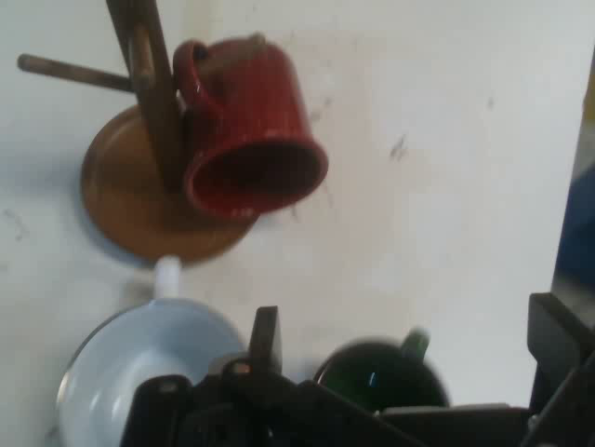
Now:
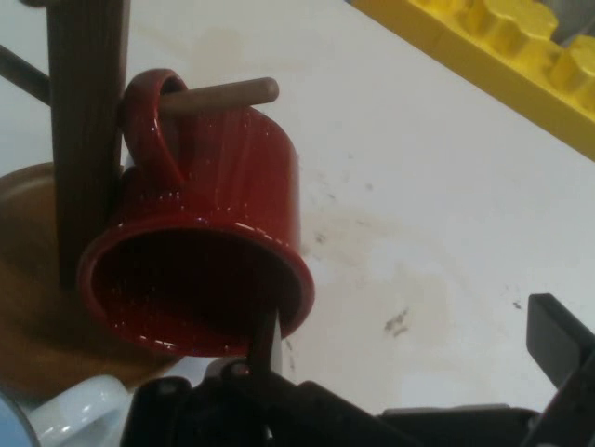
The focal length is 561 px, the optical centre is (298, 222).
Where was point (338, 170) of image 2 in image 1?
[328, 39]
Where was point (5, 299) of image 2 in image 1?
[137, 211]
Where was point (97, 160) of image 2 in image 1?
[170, 117]
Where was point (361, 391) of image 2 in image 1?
[382, 204]
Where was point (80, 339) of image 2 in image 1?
[192, 222]
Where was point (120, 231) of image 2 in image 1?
[201, 157]
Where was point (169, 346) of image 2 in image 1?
[249, 213]
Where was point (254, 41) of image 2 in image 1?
out of view
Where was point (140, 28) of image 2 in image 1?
out of view
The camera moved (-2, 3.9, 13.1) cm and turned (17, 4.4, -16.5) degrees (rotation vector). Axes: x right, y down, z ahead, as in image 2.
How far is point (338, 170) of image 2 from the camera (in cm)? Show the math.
Same point in image 1: (328, 39)
Lens distortion: small
Corrected for the turn = (328, 39) rotated by (-17, -4.4, 16.5) degrees = (310, 219)
Shift in y = 219 − 170 = 49 px
Pixels from centre = 219 − 222 = -3 px
Depth = (focal length × move down − pixels from centre × move ahead) / shift = (561 × 3.9 − (-3) × 13.1) / 49 = (2187.9 − (-39.3)) / 49 = 2227.2 / 49 = 45.5 cm
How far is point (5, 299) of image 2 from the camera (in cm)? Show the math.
Same point in image 1: (137, 211)
Lens distortion: small
Corrected for the turn = (137, 211) rotated by (-17, -4.4, 16.5) degrees = (70, 326)
Shift in x = 70 − 5 = 65 px
Pixels from centre = 70 − 298 = -228 px
Depth = (focal length × move right − pixels from centre × move ahead) / shift = (561 × (-2) − (-228) × 13.1) / 65 = (-1122 − (-2986.8)) / 65 = 1864.8 / 65 = 28.7 cm
